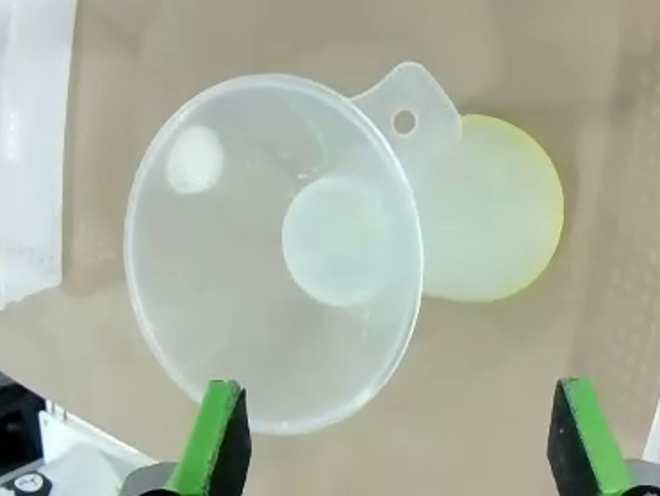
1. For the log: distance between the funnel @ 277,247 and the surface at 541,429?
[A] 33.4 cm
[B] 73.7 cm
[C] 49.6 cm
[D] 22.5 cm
D
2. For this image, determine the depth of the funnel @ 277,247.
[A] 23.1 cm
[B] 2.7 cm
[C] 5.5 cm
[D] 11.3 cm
A
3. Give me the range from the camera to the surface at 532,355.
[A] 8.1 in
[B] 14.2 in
B
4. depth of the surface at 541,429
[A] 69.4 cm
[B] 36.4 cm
B
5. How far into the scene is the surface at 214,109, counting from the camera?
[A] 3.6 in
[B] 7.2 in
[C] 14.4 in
B
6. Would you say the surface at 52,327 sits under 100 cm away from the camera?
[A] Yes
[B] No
A
